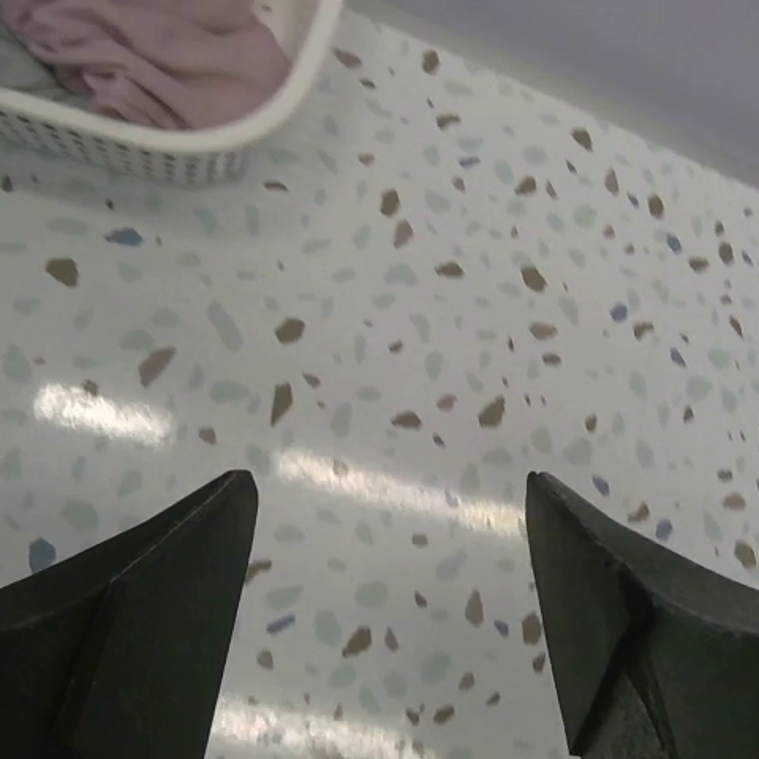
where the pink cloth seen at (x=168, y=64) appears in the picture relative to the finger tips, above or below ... above
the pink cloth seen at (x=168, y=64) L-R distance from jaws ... left by 11.9 cm
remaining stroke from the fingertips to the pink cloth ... 24.8 cm
